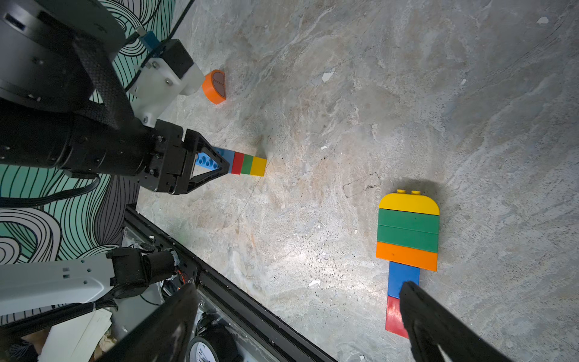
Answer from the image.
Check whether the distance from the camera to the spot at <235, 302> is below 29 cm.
no
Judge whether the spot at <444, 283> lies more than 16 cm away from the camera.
yes
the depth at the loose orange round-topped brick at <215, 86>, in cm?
44.3 cm
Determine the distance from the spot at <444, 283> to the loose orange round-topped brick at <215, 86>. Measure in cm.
50.7 cm
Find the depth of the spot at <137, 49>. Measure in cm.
60.3 cm
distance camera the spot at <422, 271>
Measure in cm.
25.6 cm
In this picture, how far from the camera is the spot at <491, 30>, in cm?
24.0 cm
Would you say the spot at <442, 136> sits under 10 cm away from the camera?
no
